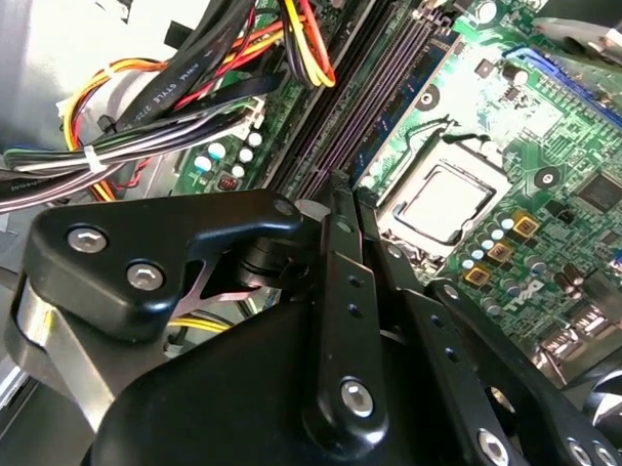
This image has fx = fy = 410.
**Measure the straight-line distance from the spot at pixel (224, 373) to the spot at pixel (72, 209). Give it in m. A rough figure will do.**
approx 0.04 metres

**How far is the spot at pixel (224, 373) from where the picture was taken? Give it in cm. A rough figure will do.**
7 centimetres from the camera.

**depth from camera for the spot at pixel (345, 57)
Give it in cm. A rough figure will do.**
Approximately 16 centimetres.

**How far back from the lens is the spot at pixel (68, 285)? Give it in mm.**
Around 67 millimetres.

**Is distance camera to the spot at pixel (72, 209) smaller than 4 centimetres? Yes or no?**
No

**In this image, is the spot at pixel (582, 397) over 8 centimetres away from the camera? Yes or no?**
Yes

